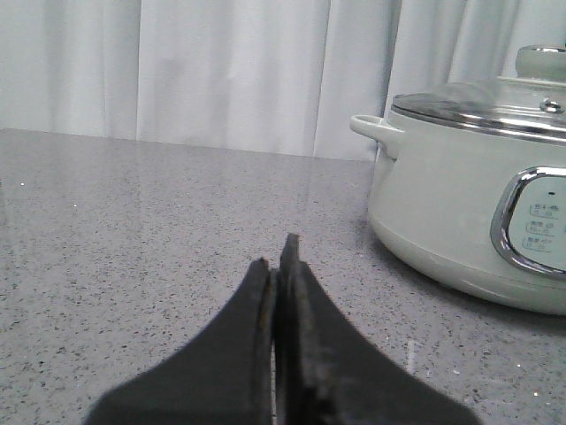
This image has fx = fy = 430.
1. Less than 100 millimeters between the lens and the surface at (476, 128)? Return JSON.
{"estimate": false}
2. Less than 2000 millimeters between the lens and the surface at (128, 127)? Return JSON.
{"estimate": true}
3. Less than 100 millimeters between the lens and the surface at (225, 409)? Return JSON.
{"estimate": true}
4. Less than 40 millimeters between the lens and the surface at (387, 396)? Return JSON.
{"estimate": false}
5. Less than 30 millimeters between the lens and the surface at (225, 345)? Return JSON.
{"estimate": false}
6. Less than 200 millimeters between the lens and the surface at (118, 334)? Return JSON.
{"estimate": false}
